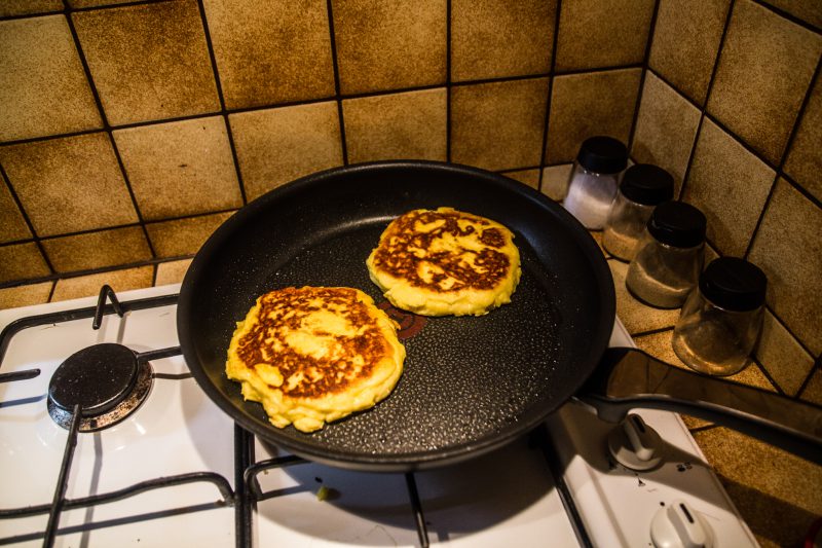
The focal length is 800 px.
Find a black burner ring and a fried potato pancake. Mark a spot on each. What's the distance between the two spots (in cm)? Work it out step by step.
Black burner ring: at (98, 386), depth: about 50.6 cm
Fried potato pancake: at (314, 355), depth: about 51.0 cm
Offset across the image: about 13.8 cm
Depth offset = 51.0 - 50.6 = 0.4 cm
Total distance = sqrt(offset across the image^2 + depth offset^2) = sqrt(13.8^2 + 0.4^2) = 13.8 cm
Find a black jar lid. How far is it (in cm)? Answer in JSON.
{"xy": [734, 284], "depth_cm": 48.2}
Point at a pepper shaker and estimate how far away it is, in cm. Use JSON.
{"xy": [721, 318], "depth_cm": 51.9}
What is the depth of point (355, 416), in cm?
49.1
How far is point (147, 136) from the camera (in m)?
0.567
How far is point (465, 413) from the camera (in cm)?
48.8
